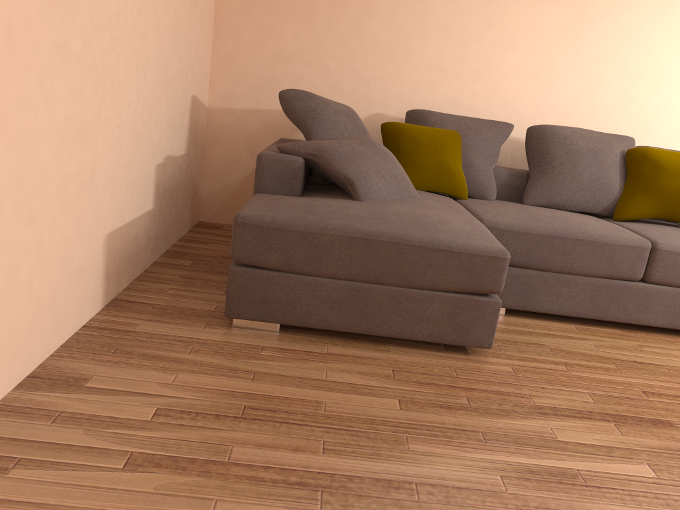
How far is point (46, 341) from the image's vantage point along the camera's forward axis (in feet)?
7.28

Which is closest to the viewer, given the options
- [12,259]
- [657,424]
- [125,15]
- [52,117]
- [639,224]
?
[12,259]

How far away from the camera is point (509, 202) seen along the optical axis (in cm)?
411

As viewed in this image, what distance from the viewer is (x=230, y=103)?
4498mm

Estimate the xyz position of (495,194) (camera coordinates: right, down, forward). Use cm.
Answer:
(107, -42, 403)

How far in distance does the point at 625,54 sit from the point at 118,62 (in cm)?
367

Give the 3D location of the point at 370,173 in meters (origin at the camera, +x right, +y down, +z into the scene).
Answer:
(0.17, -0.44, 3.17)

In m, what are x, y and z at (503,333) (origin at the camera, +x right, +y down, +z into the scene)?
(0.88, 0.42, 3.16)

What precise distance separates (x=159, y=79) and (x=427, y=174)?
68.8 inches

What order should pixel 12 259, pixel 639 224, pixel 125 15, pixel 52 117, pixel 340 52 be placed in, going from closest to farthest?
pixel 12 259, pixel 52 117, pixel 125 15, pixel 639 224, pixel 340 52

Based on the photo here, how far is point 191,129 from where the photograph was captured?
4089mm

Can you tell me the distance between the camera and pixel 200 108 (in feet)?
14.0

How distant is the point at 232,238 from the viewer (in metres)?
2.64

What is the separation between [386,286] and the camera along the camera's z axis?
2.69 metres

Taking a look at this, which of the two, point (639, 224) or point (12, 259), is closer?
point (12, 259)

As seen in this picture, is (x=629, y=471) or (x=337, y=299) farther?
(x=337, y=299)

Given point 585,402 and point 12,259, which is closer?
point 12,259

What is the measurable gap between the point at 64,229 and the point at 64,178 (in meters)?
0.20

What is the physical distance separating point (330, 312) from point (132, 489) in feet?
4.20

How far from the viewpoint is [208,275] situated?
3434mm

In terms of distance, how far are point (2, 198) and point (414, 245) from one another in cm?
160

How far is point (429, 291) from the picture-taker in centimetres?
270

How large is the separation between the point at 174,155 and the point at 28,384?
198cm
